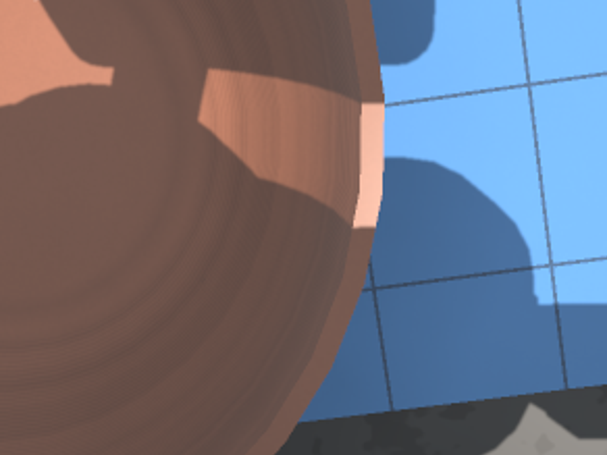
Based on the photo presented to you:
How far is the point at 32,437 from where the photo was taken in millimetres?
150

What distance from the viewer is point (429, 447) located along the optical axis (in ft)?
0.513

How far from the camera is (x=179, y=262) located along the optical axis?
15.3 centimetres

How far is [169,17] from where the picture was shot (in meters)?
0.149

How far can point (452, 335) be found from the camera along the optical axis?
153 millimetres

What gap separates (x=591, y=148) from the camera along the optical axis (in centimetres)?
14.4

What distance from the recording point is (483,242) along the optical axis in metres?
0.149

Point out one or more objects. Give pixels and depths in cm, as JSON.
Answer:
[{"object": "bowl", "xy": [34, 154], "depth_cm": 15.7}]

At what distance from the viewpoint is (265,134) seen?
0.140m
